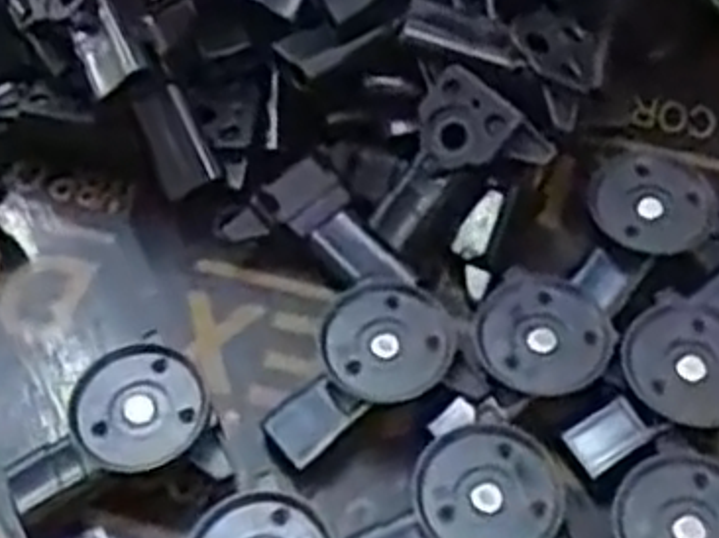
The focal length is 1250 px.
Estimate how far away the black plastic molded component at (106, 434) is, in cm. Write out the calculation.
Edges: (6, 476), (208, 400)
Real span ~ 6.8 cm
Span in pixels = sqrt((208 - 6)**2 + (476 - 400)**2) = 216 px
Depth = focal length * real span / span in pixels = 1250 * 6.8 / 216 = 39.4 cm
